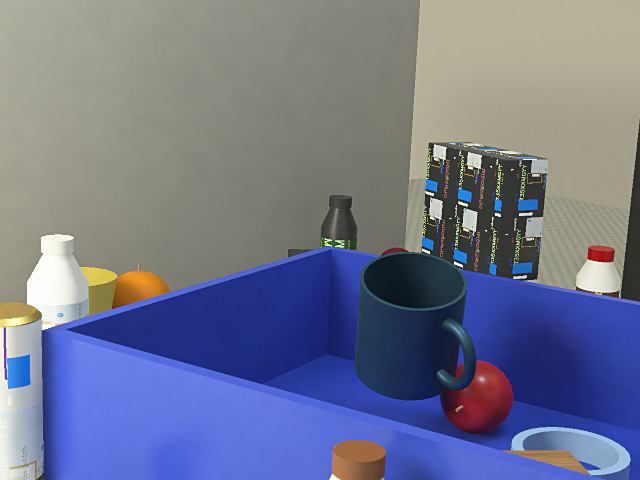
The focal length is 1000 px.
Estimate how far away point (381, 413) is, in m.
0.930
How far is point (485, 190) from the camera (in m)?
1.177
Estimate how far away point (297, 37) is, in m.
1.335
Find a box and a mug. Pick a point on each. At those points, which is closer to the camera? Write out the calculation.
Box: pixel (484, 209), depth ≈ 118.1 cm
Mug: pixel (412, 336), depth ≈ 81.3 cm
Comparison: 81.3 < 118.1
Closer: mug
